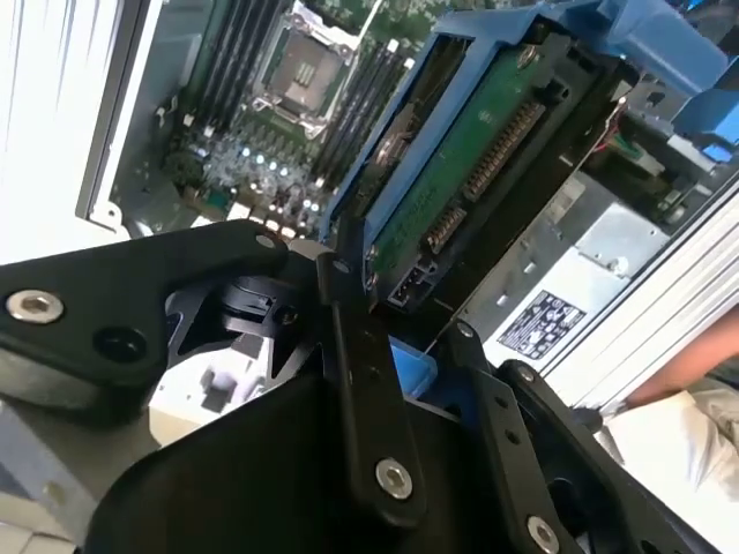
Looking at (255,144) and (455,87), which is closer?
(455,87)

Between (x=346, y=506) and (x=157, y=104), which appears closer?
(x=346, y=506)

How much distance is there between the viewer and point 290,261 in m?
0.124

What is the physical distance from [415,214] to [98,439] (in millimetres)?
91

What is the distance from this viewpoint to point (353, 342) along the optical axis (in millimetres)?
91

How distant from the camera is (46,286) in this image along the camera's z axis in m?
0.071

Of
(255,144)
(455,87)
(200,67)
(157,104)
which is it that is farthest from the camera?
(255,144)

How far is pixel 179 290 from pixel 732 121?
39.3 centimetres

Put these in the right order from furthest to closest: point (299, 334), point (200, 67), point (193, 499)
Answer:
1. point (200, 67)
2. point (299, 334)
3. point (193, 499)

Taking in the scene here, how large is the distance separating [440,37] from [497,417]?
0.146 metres

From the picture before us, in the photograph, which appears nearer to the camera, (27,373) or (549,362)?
(27,373)

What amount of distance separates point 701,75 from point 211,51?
0.437 metres

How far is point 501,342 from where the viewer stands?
414 millimetres

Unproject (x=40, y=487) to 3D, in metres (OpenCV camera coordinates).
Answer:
(-0.046, 0.030, 0.063)

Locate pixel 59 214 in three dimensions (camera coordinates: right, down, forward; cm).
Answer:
(-24.2, -4.8, 35.5)

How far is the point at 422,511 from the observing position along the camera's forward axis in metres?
0.065

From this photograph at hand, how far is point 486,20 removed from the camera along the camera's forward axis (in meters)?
0.134

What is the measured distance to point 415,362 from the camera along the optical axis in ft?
0.385

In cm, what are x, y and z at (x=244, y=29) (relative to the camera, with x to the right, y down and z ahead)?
(-11.4, -22.7, 41.9)

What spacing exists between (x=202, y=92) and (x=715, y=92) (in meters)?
0.437

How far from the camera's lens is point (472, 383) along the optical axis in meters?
0.100

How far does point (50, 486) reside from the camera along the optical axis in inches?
2.45
